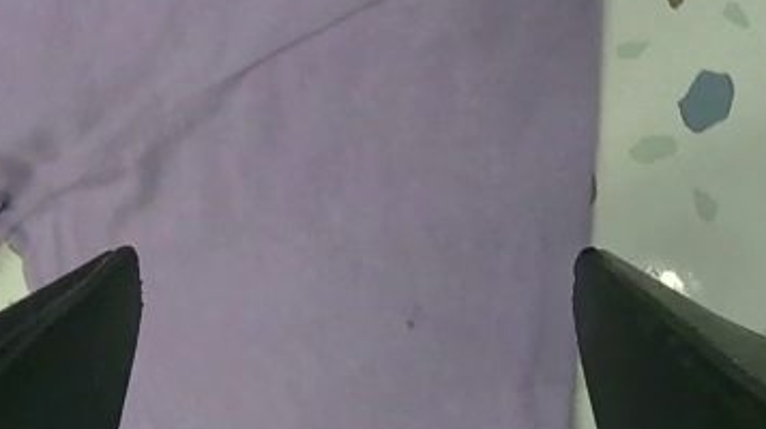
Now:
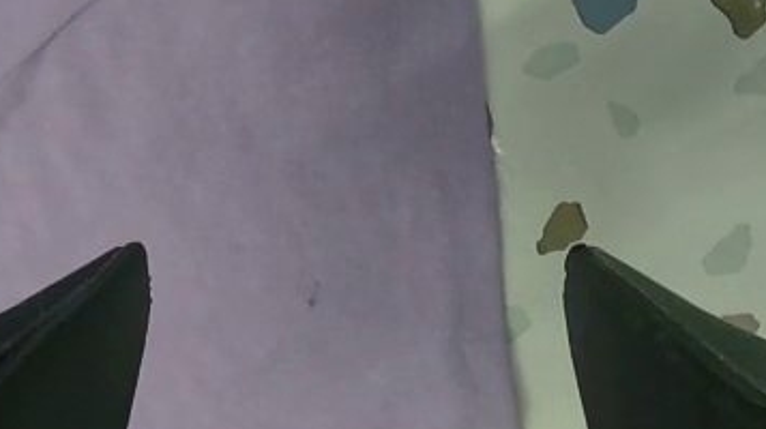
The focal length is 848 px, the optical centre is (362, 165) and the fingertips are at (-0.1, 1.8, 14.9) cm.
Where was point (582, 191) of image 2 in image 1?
[662, 262]
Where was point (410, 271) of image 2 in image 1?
[502, 309]
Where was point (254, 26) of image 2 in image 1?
[421, 80]
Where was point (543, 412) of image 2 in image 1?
out of view
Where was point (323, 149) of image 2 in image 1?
[451, 190]
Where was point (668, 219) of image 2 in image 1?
[731, 298]
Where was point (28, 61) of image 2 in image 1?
[229, 81]
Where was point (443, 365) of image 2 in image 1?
[512, 401]
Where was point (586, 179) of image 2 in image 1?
[667, 251]
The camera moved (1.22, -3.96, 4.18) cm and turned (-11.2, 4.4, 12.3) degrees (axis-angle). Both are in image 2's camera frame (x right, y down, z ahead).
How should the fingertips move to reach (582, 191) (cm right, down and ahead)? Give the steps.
Match in image 1: (662, 262)
Lens distortion: small
Corrected for the turn = (662, 262) rotated by (11.2, -4.4, -12.3) degrees = (588, 39)
Parallax in y = 39 - 191 = -152 px
Pixels from centre = 39 - 165 = -126 px
Depth = (focal length * move down - pixels from centre * move ahead) / parallax = (848 * (-3.96) - (-126) * 4.18) / (-152) = (-3358.08 - (-526.68)) / (-152) = -2831.4 / (-152) = 18.6 cm
Right of the camera = (x - centre x) * depth / focal length = (582 - 362) * 18.6 / 848 = 4.8 cm
Down from the camera = (y - centre y) * depth / focal length = (191 - 165) * 18.6 / 848 = 0.6 cm
From the fingertips = (right, down, depth) - fingertips = (4.8, 0.6, 18.6) - (-0.1, 1.8, 14.9) = (4.9, -1.2, 3.7) cm
Between the fingers? no
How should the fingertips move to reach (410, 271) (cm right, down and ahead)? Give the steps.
Match in image 1: (502, 309)
Lens distortion: small
Corrected for the turn = (502, 309) rotated by (11.2, -4.4, -12.3) degrees = (444, 117)
Parallax in y = 117 - 271 = -154 px
Pixels from centre = 117 - 165 = -48 px
Depth = (focal length * move down - pixels from centre * move ahead) / parallax = (848 * (-3.96) - (-48) * 4.18) / (-154) = (-3358.08 - (-200.64)) / (-154) = -3157.44 / (-154) = 20.5 cm
Right of the camera = (x - centre x) * depth / focal length = (410 - 362) * 20.5 / 848 = 1.2 cm
Down from the camera = (y - centre y) * depth / focal length = (271 - 165) * 20.5 / 848 = 2.6 cm
From the fingertips = (right, down, depth) - fingertips = (1.2, 2.6, 20.5) - (-0.1, 1.8, 14.9) = (1.3, 0.8, 5.6) cm
Between the fingers? no
